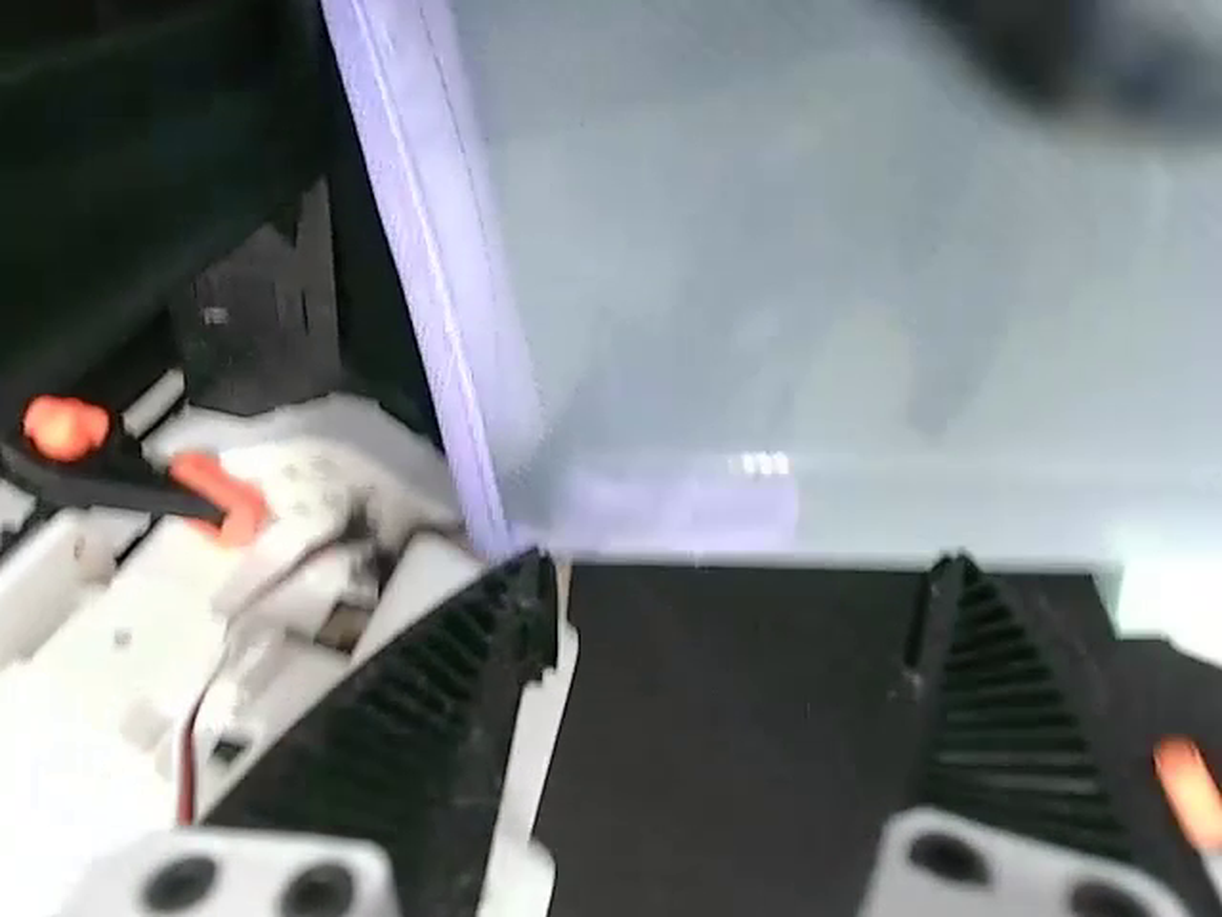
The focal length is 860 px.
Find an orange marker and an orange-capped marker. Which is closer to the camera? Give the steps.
Orange marker: at (1190, 788), depth ≈ 20.2 cm
Orange-capped marker: at (197, 469), depth ≈ 17.6 cm
Compare the depths: 17.6 < 20.2
Answer: orange-capped marker
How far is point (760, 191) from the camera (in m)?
0.144
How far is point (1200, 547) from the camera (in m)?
0.172
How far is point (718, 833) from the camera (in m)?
0.254
